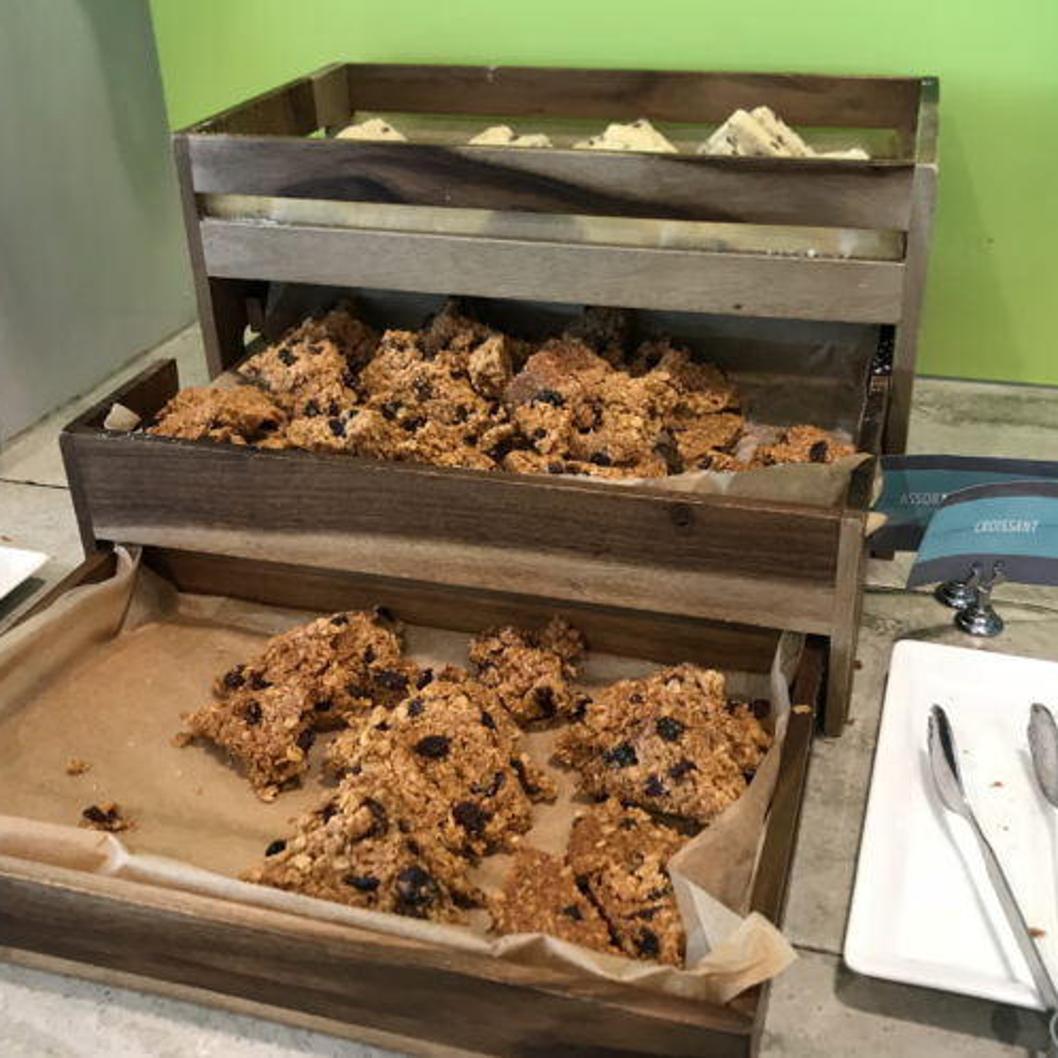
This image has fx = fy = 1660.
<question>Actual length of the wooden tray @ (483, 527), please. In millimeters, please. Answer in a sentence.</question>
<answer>At its longest, the wooden tray @ (483, 527) measures roughly 416 millimeters.</answer>
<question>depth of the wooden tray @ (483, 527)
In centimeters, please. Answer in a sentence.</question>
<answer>The range from the camera to the wooden tray @ (483, 527) is 86.3 centimeters.</answer>
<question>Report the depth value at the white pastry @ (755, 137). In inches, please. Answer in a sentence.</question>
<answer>The camera is separated from the white pastry @ (755, 137) by 40.9 inches.</answer>
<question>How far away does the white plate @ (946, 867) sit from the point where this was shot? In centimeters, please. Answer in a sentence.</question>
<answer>The distance between the lens and the white plate @ (946, 867) is 77.5 centimeters.</answer>
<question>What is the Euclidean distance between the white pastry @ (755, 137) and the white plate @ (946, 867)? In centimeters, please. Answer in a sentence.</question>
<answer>Measured in 3D, the distance from the white pastry @ (755, 137) to the white plate @ (946, 867) is 48.6 centimeters.</answer>
